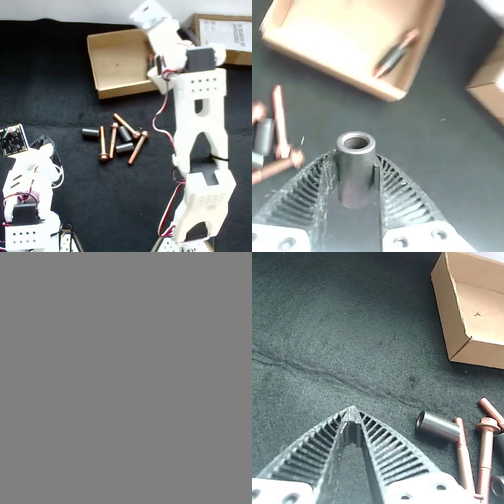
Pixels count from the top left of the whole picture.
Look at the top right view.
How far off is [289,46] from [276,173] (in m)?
0.141

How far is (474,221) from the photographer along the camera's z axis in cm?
35.2

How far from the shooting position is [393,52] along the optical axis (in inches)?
11.40

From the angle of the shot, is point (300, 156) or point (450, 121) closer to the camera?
point (300, 156)

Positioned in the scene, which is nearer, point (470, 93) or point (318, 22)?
point (318, 22)

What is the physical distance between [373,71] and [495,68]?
15.6cm

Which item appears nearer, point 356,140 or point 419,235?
point 419,235

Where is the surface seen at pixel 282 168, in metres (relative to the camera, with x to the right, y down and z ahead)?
(-0.107, 0.048, 0.262)

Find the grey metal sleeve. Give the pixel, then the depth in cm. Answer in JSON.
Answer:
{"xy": [355, 173], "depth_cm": 11.9}

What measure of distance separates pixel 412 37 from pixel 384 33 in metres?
0.035

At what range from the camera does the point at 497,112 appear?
0.344 metres

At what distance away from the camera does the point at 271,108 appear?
26.3 cm

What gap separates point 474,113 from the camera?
1.149 feet

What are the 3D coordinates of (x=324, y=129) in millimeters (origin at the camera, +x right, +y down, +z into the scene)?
(-64, 5, 283)

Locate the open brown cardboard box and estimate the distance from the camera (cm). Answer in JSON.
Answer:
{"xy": [351, 31], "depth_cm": 28.7}

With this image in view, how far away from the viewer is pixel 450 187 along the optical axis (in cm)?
33.9

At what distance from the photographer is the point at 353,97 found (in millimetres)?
294

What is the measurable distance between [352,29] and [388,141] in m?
0.146

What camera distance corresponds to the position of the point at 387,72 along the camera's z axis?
289 mm
